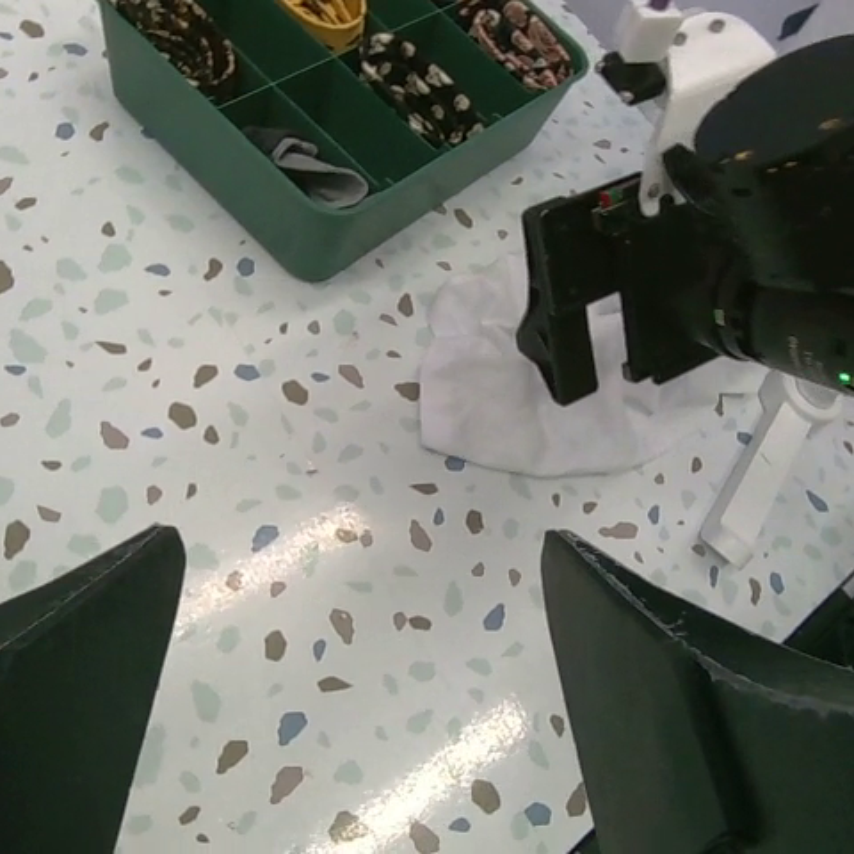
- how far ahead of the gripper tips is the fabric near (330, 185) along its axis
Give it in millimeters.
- About 341 millimeters.
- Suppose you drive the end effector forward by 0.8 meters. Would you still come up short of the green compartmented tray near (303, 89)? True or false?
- false
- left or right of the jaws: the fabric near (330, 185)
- The answer is left.
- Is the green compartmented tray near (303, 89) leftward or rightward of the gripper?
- The answer is left.
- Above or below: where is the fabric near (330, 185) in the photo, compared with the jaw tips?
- In the photo, the fabric near (330, 185) is above the jaw tips.
